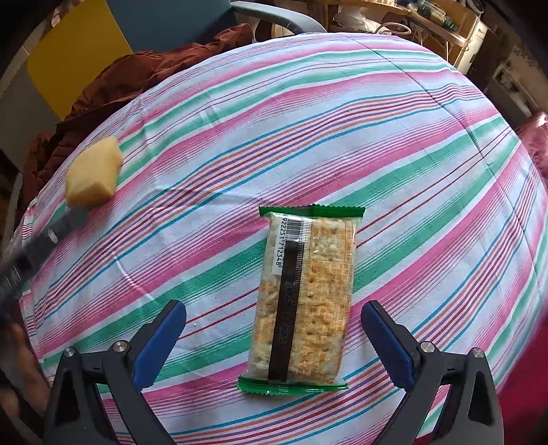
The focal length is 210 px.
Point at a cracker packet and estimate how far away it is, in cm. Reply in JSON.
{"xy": [303, 298], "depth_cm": 10.7}
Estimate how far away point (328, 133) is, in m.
0.160
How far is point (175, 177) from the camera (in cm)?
16.4
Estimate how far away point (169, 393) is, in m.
0.117
